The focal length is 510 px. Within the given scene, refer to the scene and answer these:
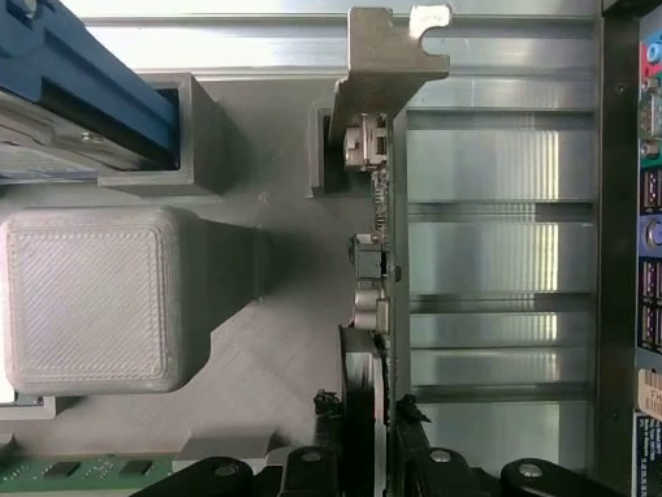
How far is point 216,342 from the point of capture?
220mm

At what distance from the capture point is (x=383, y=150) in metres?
0.146

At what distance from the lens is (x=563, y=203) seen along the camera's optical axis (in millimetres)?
223

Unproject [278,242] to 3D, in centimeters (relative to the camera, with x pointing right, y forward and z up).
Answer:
(-2.2, 21.9, 0.2)

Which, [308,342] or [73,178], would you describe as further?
[308,342]

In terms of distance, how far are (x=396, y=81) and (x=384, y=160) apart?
31mm

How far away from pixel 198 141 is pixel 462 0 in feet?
0.424

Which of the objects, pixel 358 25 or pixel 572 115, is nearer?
pixel 358 25

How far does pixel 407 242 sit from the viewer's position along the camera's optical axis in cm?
22.2

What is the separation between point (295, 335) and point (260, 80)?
0.109 metres

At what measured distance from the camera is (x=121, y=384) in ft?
0.254

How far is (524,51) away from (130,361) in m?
0.211

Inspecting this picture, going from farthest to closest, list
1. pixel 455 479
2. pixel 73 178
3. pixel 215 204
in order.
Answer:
pixel 215 204 > pixel 73 178 > pixel 455 479

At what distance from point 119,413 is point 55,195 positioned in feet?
0.313

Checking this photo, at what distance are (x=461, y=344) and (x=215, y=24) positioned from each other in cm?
17.5

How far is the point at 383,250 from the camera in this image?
0.488 feet

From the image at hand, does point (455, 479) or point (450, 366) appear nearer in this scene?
point (455, 479)

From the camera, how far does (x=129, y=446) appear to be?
0.220m

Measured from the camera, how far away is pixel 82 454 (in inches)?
8.63

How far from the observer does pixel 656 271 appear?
0.192 metres

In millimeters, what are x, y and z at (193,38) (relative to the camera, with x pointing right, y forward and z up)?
(-59, 222, 90)

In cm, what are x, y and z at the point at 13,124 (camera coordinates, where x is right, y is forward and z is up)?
(-7.2, 11.7, 2.8)

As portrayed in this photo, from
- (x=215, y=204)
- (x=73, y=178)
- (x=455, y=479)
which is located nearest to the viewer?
(x=455, y=479)
